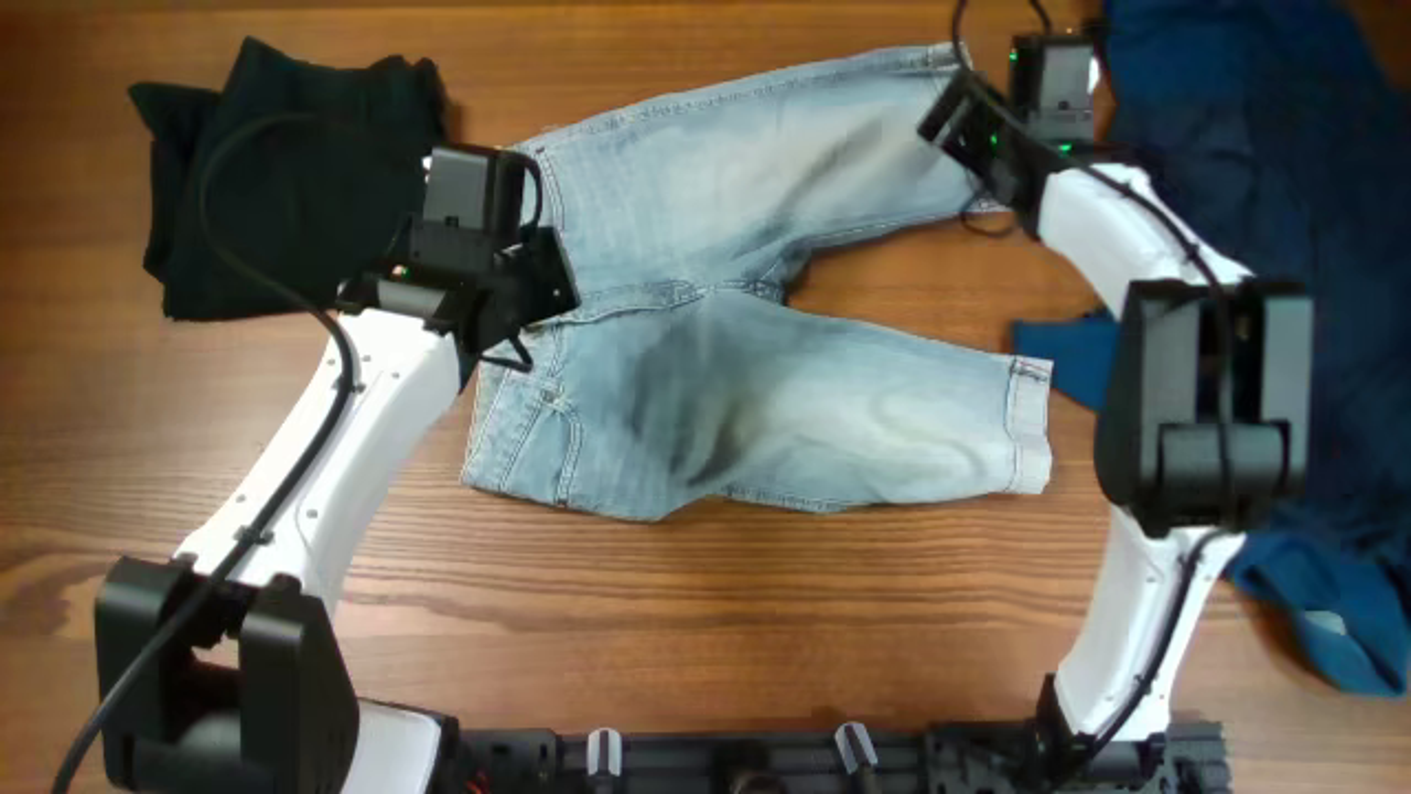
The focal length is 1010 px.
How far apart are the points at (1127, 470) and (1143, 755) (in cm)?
24.8
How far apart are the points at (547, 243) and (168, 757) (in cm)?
41.9
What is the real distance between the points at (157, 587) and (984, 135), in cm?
71.9
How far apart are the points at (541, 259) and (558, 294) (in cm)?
2.9
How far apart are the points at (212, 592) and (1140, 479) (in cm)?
45.7
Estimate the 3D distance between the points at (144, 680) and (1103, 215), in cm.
58.2
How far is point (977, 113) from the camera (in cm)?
86.7
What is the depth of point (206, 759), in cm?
43.4
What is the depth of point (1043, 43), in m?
0.74
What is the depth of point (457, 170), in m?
0.61
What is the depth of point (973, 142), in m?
0.88
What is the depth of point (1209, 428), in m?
0.54
